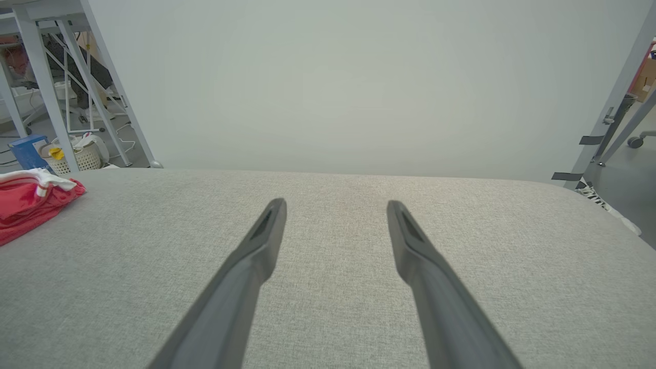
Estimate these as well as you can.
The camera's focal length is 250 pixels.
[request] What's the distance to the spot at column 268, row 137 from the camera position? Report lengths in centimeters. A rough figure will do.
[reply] Close to 64 cm.
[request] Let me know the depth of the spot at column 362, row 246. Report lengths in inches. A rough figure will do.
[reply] Approximately 11 in.
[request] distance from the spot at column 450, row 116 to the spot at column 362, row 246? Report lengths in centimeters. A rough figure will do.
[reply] Close to 38 cm.
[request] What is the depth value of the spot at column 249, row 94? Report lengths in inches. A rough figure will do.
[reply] Somewhere near 23 in.
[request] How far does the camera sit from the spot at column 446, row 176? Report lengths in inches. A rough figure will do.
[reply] Maybe 23 in.
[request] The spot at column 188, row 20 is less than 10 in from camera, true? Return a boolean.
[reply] false
